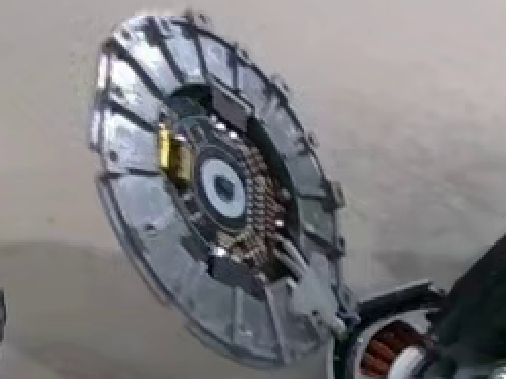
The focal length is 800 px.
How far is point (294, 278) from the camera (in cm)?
18.3
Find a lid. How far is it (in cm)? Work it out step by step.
Pixel: (221, 202)
Edge pixels: (132, 21), (300, 357)
Apparent size = √((300 − 132)² + (357 − 21)²) = 376 px
Real size ≈ 8.2 cm
Distance from the camera = focal length × real size ÷ apparent size = 800 × 8.2 ÷ 376 = 17.4 cm
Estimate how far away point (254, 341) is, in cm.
16.7
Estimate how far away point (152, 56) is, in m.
0.17
